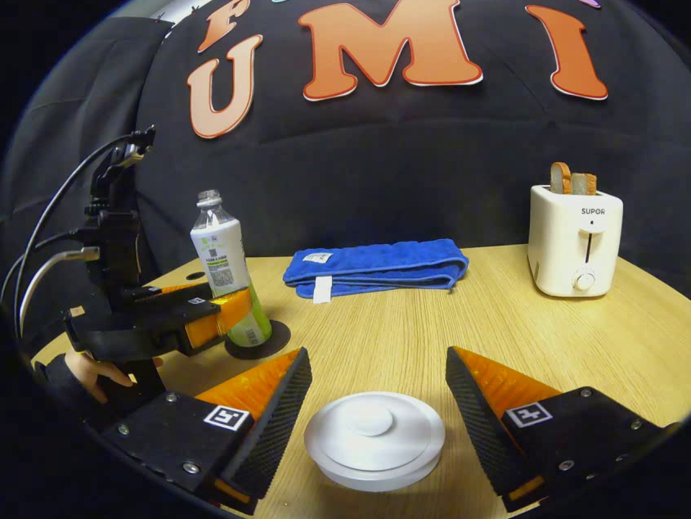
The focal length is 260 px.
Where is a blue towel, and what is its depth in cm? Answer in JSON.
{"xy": [406, 264], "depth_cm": 45.3}
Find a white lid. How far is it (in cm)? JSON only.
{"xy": [374, 436], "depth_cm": 9.6}
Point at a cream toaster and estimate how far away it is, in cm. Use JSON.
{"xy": [573, 219], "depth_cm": 26.6}
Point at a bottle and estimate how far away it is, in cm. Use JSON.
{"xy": [217, 227], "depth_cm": 23.3}
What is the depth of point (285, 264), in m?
0.618
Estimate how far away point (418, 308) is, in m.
0.364
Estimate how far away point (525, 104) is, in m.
0.400
